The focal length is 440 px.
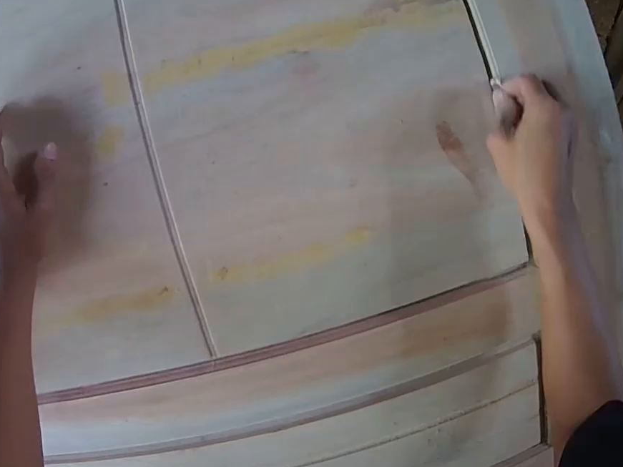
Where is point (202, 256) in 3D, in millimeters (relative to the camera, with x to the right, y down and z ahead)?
(-103, 22, 405)

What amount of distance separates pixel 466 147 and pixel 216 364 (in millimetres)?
328

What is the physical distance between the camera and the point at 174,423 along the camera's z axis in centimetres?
42.0

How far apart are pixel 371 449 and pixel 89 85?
1.586ft

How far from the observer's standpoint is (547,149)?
341mm

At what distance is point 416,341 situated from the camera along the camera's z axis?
424 millimetres

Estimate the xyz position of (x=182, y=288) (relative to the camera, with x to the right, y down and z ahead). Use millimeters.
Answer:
(-123, 53, 407)

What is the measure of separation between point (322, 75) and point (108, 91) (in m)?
0.21

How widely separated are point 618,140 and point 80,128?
1.942 ft

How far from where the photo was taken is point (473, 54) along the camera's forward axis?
403mm

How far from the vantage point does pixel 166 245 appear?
0.40m

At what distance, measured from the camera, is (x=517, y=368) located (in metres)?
0.47

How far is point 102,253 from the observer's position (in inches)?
15.46

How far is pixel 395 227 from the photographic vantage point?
0.41 meters

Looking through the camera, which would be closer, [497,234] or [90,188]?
[90,188]

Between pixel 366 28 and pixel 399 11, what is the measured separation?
4.2 centimetres

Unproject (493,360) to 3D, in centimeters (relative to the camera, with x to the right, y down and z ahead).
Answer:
(20.6, 14.5, 45.3)

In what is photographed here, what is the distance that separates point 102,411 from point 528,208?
47.3 centimetres

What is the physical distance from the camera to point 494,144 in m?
0.37
